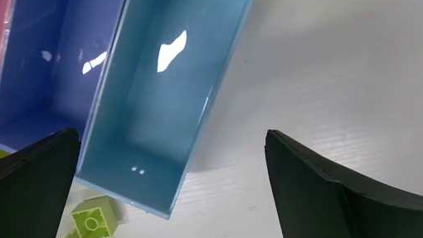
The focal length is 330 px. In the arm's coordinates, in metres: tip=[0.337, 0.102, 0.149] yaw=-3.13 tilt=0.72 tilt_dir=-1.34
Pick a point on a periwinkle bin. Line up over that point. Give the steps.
Periwinkle bin: pixel (52, 32)
Going straight down, the gripper lands at: (206, 91)
Gap right in the picture ≈ -0.127 m
Gap up in the picture ≈ 0.048 m
Picture right, in the arm's axes = (cos(yaw), sin(yaw)) = (cos(-3.13), sin(-3.13)) = (-1.000, -0.012)
Picture up, in the arm's axes = (-sin(yaw), cos(yaw)) = (0.012, -1.000)
Move = gap right × picture right + gap up × picture up = -0.127 × (-1.000, -0.012) + 0.048 × (0.012, -1.000) = (0.128, -0.046) m
Goal = tip + move = (0.337, 0.102) + (0.128, -0.046) = (0.465, 0.056) m
Length of the move = √(0.128² + (-0.046)²) = 0.136 m
Lined up before the move (within 0.02 m)? 0.136 ≥ 0.02, so no
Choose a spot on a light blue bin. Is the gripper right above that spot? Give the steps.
Light blue bin: pixel (168, 73)
Going straight down, the gripper lands at: (206, 91)
Gap right in the picture ≈ -0.033 m
Gap up in the picture ≈ 0.014 m
Picture right, in the arm's axes = (cos(yaw), sin(yaw)) = (cos(-3.13), sin(-3.13)) = (-1.000, -0.012)
Picture up, in the arm's axes = (-sin(yaw), cos(yaw)) = (0.012, -1.000)
Move = gap right × picture right + gap up × picture up = -0.033 × (-1.000, -0.012) + 0.014 × (0.012, -1.000) = (0.033, -0.014) m
Goal = tip + move = (0.337, 0.102) + (0.033, -0.014) = (0.370, 0.088) m
Length of the move = √(0.033² + (-0.014)²) = 0.036 m
Lined up (within 0.02 m)? 0.036 ≥ 0.02, so no
